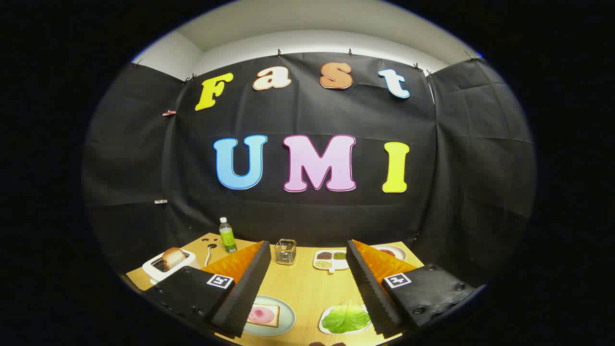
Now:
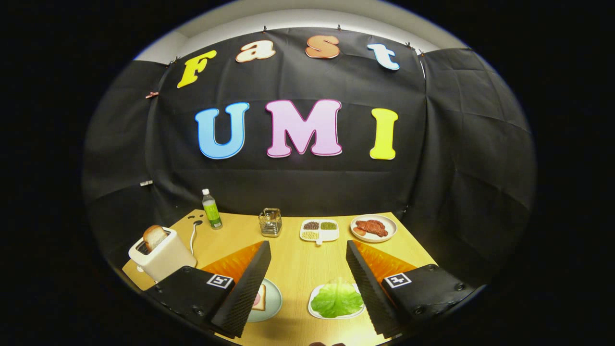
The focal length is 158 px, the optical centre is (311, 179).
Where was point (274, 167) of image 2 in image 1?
[290, 201]
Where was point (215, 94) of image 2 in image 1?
[233, 123]
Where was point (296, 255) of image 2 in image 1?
[309, 284]
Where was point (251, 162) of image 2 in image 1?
[268, 194]
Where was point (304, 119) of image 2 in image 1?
[320, 155]
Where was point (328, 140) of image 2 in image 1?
[343, 176]
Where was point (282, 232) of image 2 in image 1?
[296, 260]
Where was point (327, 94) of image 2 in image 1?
[341, 129]
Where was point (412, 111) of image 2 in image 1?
[423, 141]
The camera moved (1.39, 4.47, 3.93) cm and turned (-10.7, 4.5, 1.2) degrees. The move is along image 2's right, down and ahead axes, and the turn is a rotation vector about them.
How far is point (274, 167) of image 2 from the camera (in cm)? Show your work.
Same point in image 1: (290, 201)
Lens distortion: small
Corrected for the turn = (290, 201) rotated by (10.7, -4.5, -1.2) degrees = (278, 172)
Parallax in y = 172 - 167 = 5 px, too small to triangulate
Depth ≈ 75.5 cm
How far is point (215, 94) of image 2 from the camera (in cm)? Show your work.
Same point in image 1: (233, 123)
Lens distortion: too large to triangulate
Depth ≈ 62.9 cm
